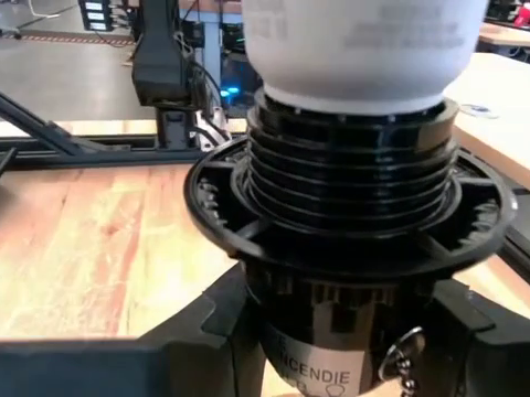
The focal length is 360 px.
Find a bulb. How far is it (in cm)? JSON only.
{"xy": [351, 56], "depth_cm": 5.5}
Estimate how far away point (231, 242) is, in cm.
6.2
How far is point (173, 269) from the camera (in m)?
0.35
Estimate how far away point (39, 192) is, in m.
0.44
